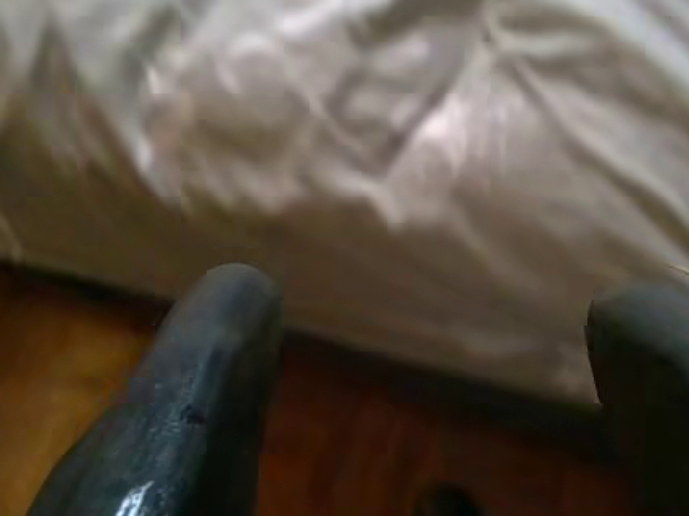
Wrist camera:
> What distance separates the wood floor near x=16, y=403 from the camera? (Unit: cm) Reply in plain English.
The wood floor near x=16, y=403 appears at a camera distance of 86.9 cm.
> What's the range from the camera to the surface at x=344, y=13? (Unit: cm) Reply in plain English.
The camera is separated from the surface at x=344, y=13 by 35.1 cm.
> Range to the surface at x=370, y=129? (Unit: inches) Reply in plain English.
The surface at x=370, y=129 has a depth from the camera of 13.3 in.
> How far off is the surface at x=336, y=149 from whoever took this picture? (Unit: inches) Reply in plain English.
The surface at x=336, y=149 lies at roughly 13.2 in from the camera.
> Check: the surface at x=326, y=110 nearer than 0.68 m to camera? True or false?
True
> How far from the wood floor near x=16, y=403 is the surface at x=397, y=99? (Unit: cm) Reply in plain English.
In the real scene, the surface at x=397, y=99 and the wood floor near x=16, y=403 are separated by 74.8 cm, point to point.
